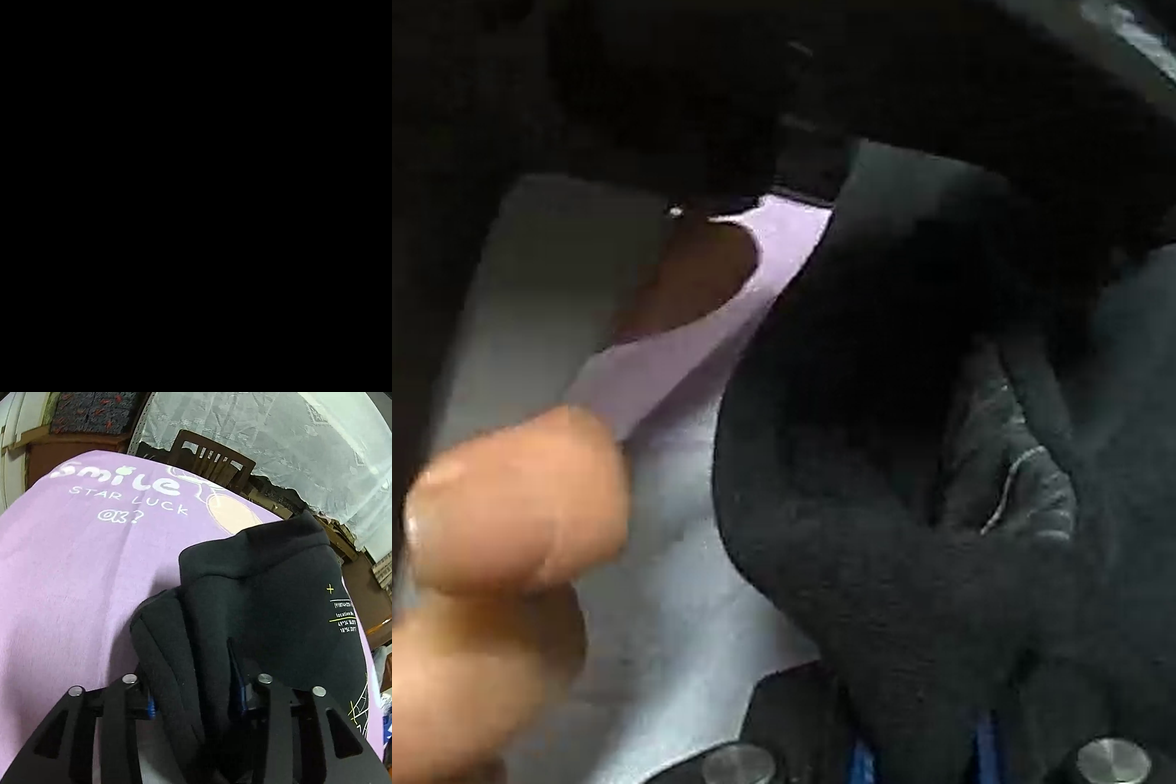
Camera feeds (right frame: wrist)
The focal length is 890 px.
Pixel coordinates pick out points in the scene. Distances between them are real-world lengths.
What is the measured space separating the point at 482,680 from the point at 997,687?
5.7 cm

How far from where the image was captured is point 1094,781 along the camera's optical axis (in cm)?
7.4

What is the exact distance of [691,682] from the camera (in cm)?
16.1

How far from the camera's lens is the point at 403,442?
0.287 feet

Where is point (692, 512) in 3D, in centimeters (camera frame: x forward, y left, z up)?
(18.8, 2.0, -2.5)

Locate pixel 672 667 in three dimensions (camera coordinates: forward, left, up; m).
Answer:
(0.164, 0.022, -0.052)

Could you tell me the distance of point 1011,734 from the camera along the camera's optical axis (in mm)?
85

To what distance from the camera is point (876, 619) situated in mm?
96

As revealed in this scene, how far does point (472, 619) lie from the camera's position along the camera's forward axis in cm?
9.0

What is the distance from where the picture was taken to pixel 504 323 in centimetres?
9.3

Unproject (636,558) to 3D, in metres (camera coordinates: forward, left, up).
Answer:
(0.182, 0.031, -0.034)

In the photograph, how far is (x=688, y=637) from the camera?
0.551 feet

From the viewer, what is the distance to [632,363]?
0.220 m
